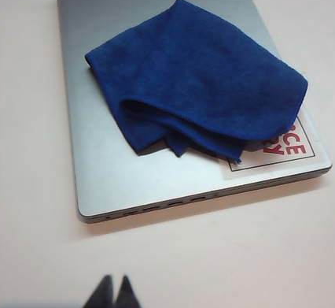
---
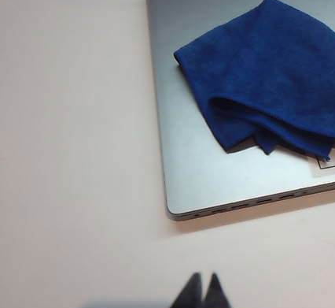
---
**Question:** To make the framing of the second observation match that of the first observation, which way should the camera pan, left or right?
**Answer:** right

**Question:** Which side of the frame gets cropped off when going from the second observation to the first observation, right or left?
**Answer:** left

